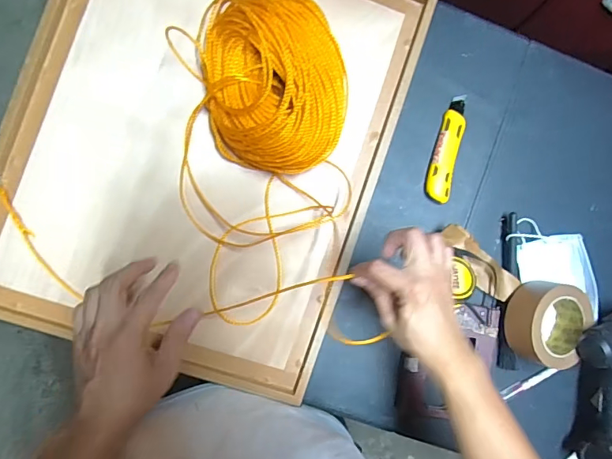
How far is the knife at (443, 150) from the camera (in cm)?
63.7
